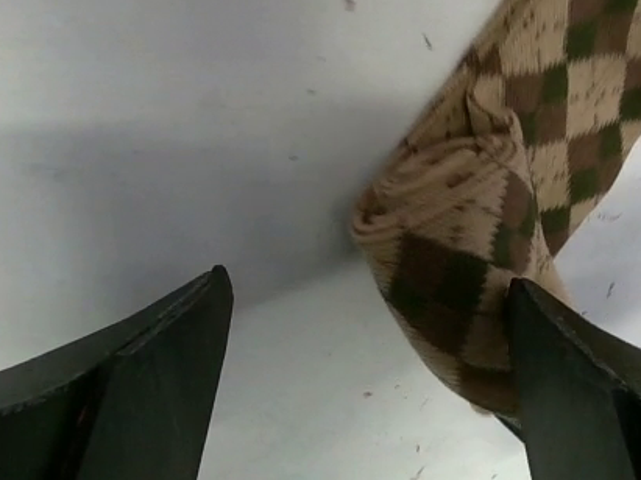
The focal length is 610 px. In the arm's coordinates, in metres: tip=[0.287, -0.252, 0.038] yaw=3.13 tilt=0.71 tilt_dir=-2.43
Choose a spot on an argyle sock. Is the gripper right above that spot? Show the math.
Argyle sock: at (566, 103)
Where the gripper would land: (316, 241)
Offset right in the picture ≈ 0.081 m
Offset up in the picture ≈ 0.032 m
Picture right, in the arm's axes = (cos(yaw), sin(yaw)) = (cos(3.13), sin(3.13)) = (-1.000, 0.012)
Picture up, in the arm's axes = (-sin(yaw), cos(yaw)) = (-0.012, -1.000)
Move = offset right * picture right + offset up * picture up = 0.081 * (-1.000, 0.012) + 0.032 * (-0.012, -1.000) = (-0.081, -0.031) m
Goal = tip + move = (0.287, -0.252) + (-0.081, -0.031) = (0.206, -0.283) m
Length of the move = sqrt((-0.081)^2 + (-0.031)^2) = 0.087 m
Lined up (within 0.02 m)? 0.087 >= 0.02, so no
